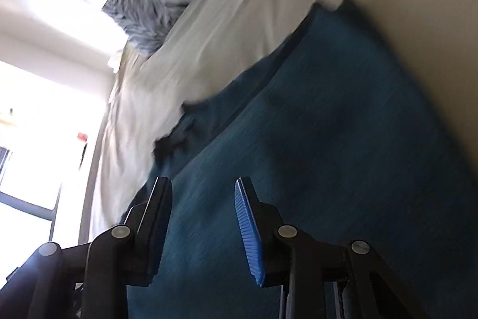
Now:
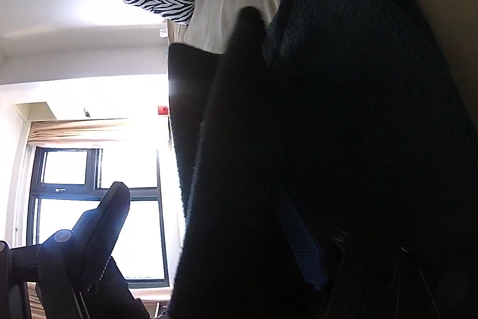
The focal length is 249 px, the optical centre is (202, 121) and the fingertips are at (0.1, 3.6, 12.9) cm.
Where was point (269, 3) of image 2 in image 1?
[263, 48]
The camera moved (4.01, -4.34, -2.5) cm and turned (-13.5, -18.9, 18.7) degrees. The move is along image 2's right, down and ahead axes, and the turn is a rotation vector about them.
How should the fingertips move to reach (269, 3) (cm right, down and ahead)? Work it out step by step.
In image 1: (263, 48)
Lens distortion: too large to triangulate
Estimated depth ≈ 21.9 cm
Right of the camera ≈ 6.6 cm
Down from the camera ≈ -11.6 cm
Offset = (right, down, depth) - fingertips = (6.6, -11.6, 21.9) - (0.1, 3.6, 12.9) = (6.5, -15.2, 9.0) cm
Is that point where the fingertips would close? no
